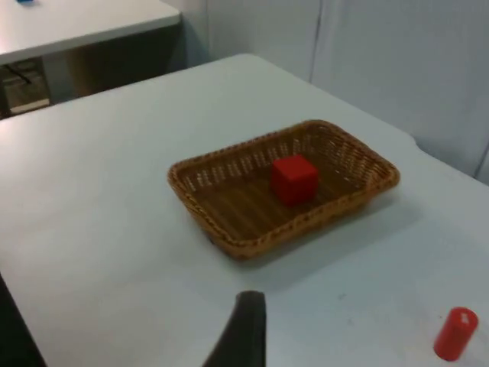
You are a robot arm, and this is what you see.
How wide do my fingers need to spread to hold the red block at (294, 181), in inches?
2.7

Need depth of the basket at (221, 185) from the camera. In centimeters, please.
68.9

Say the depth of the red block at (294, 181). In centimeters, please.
63.2

